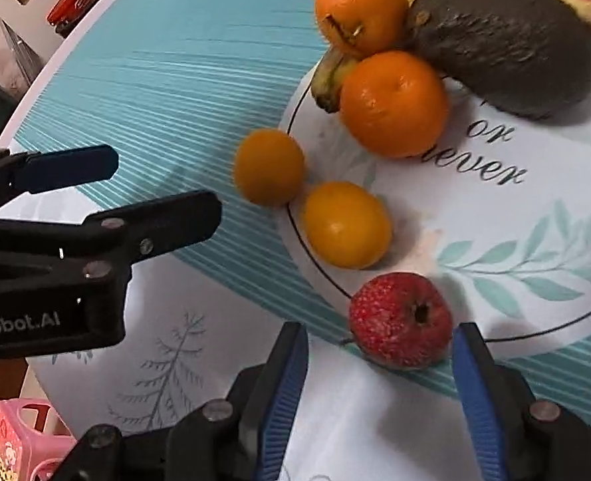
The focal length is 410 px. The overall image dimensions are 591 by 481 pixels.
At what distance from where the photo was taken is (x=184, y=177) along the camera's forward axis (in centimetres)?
22.8

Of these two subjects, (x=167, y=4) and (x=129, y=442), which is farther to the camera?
(x=167, y=4)

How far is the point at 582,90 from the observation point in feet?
0.398

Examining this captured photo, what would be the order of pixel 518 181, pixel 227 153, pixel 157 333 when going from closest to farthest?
pixel 518 181
pixel 157 333
pixel 227 153

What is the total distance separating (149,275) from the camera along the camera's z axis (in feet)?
0.695

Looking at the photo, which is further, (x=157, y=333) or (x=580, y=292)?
(x=157, y=333)

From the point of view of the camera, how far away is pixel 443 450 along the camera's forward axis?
4.90 inches

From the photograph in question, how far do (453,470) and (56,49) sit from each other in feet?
5.811

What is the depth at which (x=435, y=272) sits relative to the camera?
15.0 centimetres

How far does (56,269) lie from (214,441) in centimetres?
5.6

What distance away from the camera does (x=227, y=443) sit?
0.074 meters

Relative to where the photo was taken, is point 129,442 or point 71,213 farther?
point 71,213

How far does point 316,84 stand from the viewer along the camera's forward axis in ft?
0.581

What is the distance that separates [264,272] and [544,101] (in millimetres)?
139

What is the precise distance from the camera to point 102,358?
0.208 meters

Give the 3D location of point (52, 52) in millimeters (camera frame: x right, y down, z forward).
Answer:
(-1023, -717, 1303)

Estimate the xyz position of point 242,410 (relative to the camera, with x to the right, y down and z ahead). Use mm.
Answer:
(-13, 36, 82)

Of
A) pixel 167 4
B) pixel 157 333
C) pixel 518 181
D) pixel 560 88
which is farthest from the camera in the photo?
pixel 167 4

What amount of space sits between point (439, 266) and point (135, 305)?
0.518ft

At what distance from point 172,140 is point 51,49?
155.5cm

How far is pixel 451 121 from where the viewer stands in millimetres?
170

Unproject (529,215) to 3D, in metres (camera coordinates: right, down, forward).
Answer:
(0.091, -0.009, 0.140)

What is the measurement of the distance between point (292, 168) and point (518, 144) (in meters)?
0.099
